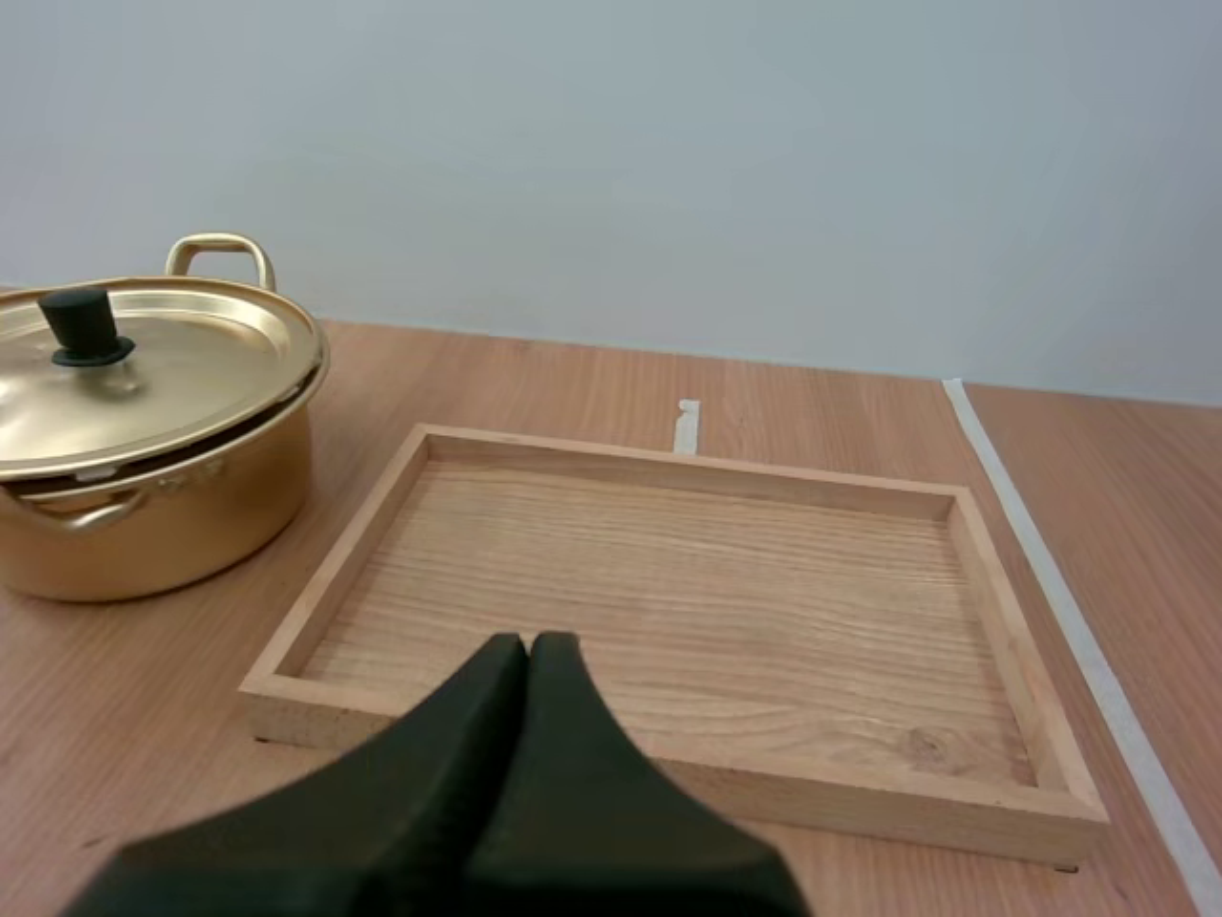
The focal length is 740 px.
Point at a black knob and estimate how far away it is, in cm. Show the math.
Location: (79, 314)
Opposite edges: (77, 289), (96, 365)
Apparent size = √((96 - 77)² + (365 - 289)²) = 78 px
Actual size ≈ 2.9 cm
Depth = focal length · actual size / apparent size = 740 · 2.9 / 78 = 27.5 cm
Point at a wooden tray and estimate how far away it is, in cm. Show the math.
Location: (808, 639)
Opposite edges: (316, 572), (1048, 682)
Apparent size = √((1048 - 316)² + (682 - 572)²) = 740 px
Actual size ≈ 26.1 cm
Depth = focal length · actual size / apparent size = 740 · 26.1 / 740 = 26.1 cm
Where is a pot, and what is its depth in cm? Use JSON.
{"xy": [155, 392], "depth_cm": 27.5}
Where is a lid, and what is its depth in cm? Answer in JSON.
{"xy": [121, 371], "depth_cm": 28.1}
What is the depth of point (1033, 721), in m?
0.24
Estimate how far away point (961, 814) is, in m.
0.21
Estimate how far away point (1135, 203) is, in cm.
39.2
